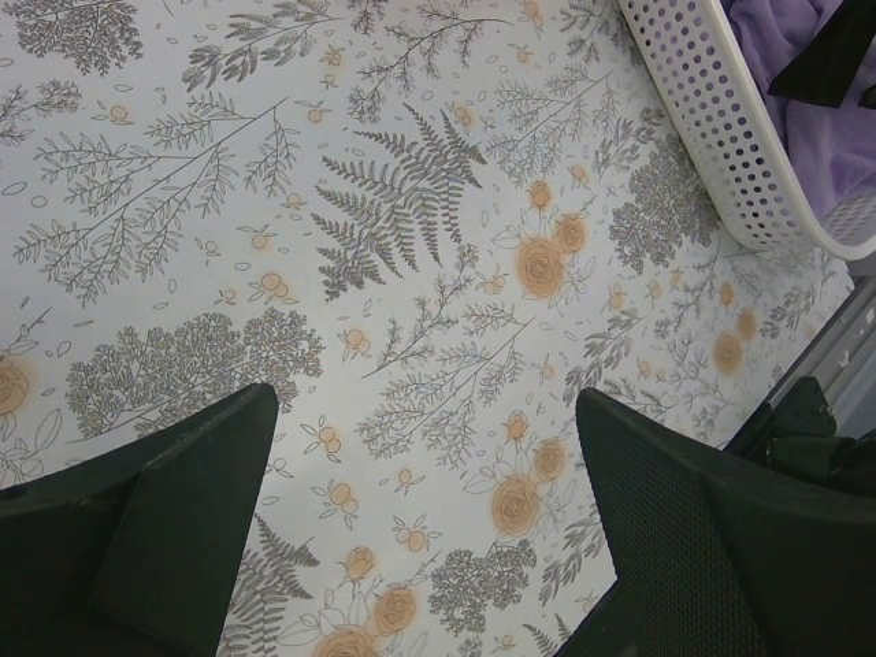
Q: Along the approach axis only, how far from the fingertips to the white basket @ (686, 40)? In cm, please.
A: Approximately 35.1 centimeters.
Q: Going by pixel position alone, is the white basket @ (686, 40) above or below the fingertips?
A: The white basket @ (686, 40) appears above the fingertips in the camera image.
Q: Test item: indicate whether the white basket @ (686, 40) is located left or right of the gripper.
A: Confirmed: right.
